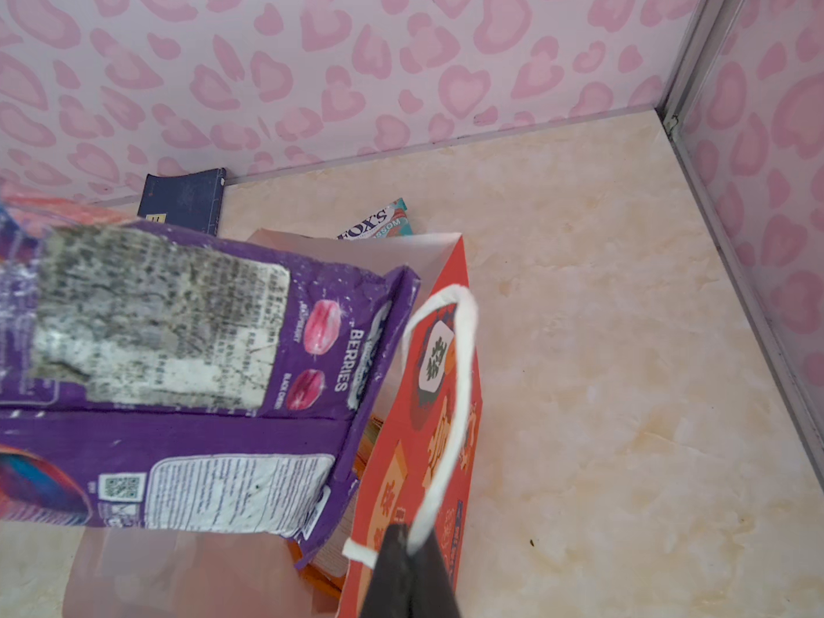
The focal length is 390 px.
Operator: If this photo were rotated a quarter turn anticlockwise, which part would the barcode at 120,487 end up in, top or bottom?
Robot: Bottom.
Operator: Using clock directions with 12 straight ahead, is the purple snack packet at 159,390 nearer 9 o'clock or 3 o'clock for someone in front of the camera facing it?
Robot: 3 o'clock.
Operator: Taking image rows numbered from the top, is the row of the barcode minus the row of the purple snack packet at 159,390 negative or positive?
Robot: Positive.
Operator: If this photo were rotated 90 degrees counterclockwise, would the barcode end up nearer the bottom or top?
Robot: Bottom.
